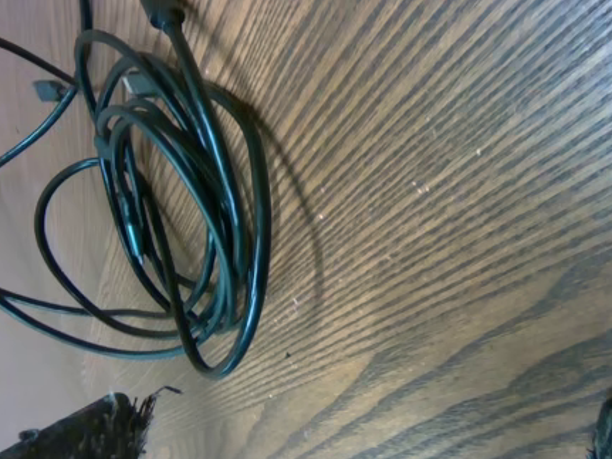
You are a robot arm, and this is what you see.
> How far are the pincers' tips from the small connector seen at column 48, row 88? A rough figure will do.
37 centimeters
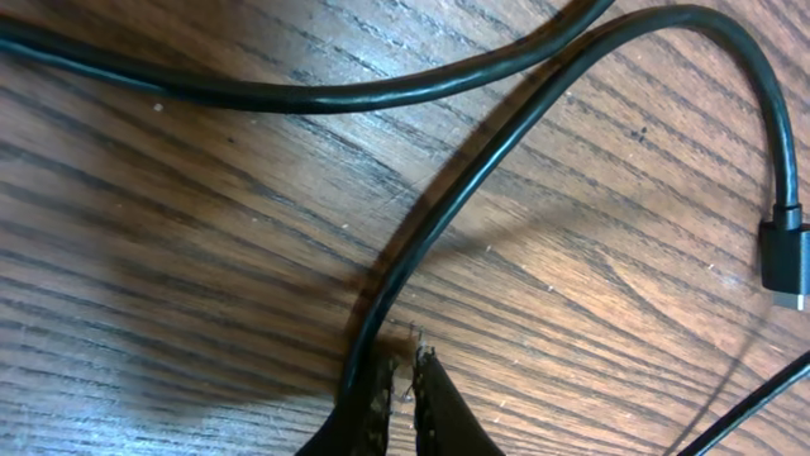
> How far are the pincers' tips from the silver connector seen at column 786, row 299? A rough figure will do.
14 centimeters
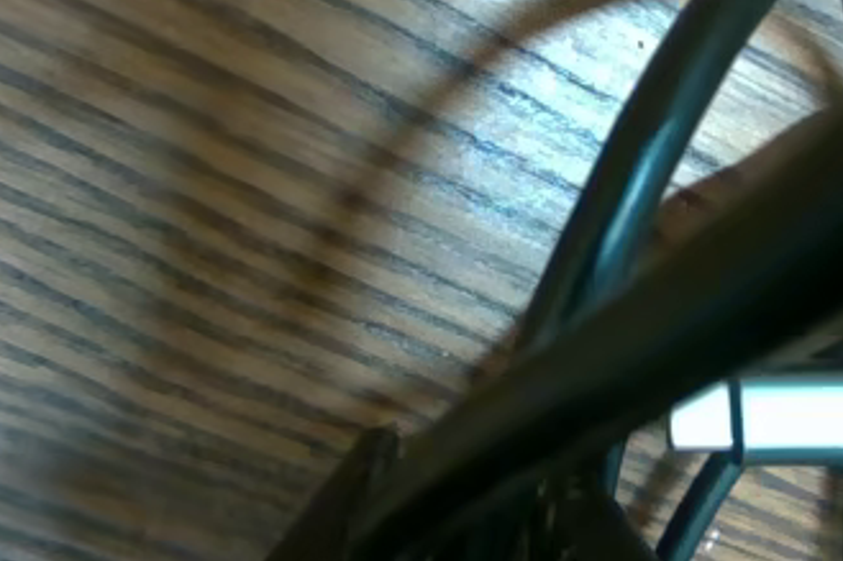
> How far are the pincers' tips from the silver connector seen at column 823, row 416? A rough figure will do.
4 centimeters
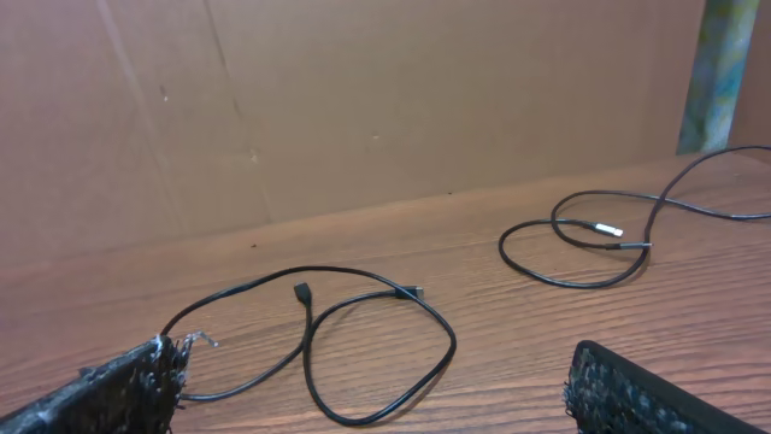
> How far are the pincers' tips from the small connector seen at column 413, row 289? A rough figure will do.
32 centimeters
